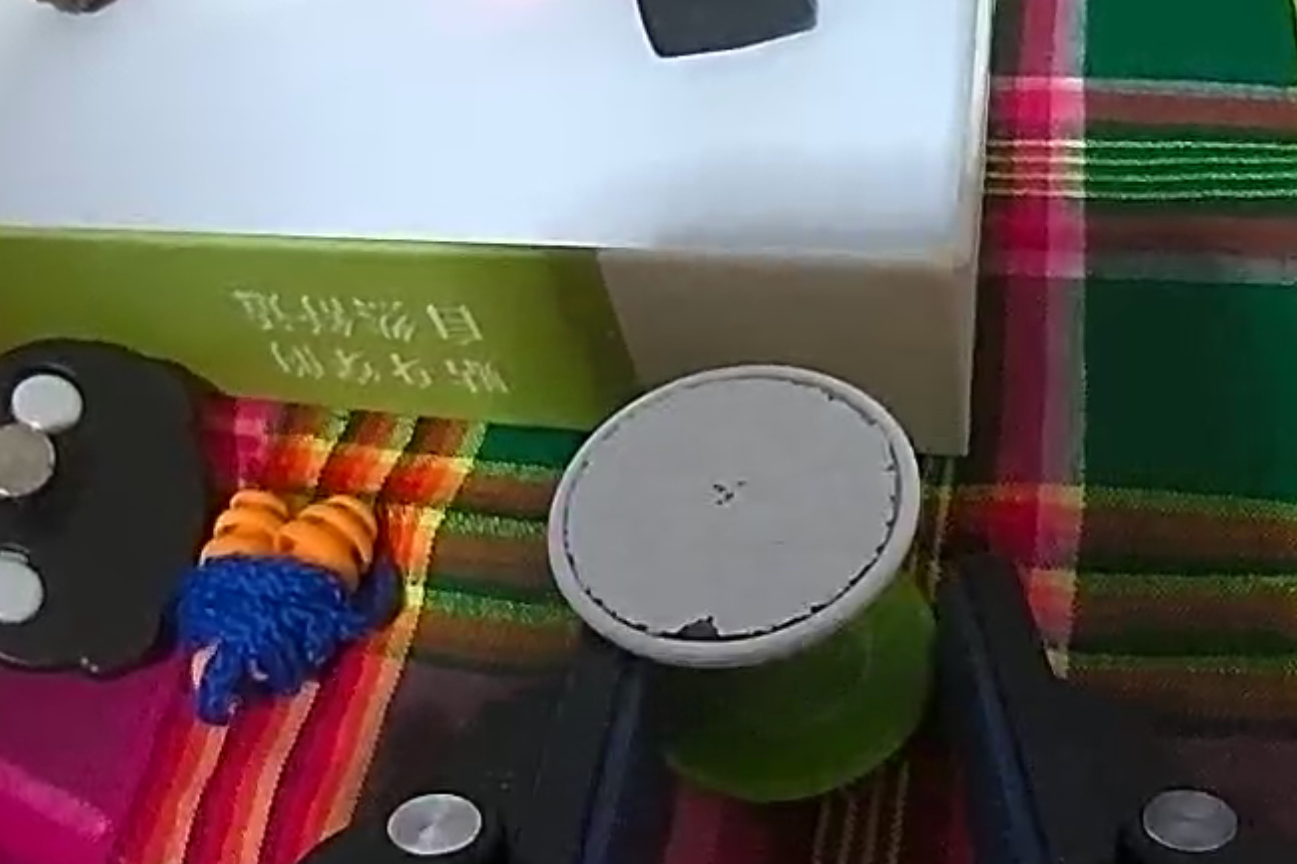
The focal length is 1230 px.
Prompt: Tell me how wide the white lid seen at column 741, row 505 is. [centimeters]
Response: Around 3.3 cm across.

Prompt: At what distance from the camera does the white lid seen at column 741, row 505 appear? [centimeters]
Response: I'd say 10.7 cm.

